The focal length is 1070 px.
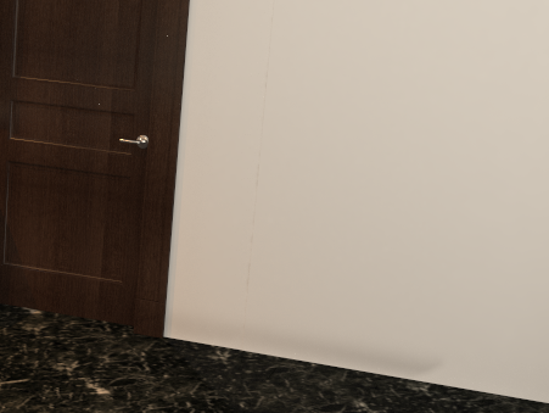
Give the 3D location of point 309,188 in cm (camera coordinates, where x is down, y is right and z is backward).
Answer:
(-8, 16, -486)

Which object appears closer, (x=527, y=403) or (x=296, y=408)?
(x=296, y=408)

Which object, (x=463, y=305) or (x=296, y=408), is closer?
(x=296, y=408)

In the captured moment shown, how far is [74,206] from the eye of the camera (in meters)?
5.24

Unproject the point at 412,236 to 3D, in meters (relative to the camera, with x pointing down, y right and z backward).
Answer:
(0.13, 0.61, -4.80)

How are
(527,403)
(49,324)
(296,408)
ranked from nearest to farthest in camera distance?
(296,408), (527,403), (49,324)

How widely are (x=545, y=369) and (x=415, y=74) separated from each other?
141 cm

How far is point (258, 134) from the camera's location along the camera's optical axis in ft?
16.0

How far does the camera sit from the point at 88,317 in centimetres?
531

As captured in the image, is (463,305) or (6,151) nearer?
(463,305)

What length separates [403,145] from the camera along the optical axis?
4.74m

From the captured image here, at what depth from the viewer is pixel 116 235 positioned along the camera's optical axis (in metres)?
5.22

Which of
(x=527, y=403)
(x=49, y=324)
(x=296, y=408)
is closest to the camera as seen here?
(x=296, y=408)

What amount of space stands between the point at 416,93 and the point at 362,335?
113cm

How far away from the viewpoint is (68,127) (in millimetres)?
5183

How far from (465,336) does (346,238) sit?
2.24ft

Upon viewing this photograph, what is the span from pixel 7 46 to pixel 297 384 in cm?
214

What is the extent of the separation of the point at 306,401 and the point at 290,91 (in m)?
1.36

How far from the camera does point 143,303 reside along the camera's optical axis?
5.12 meters

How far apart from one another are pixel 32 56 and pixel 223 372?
1.79 metres

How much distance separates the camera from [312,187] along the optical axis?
4.86 metres

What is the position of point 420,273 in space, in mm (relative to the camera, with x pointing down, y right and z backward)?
(297, 647, -4815)

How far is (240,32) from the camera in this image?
4.82 m
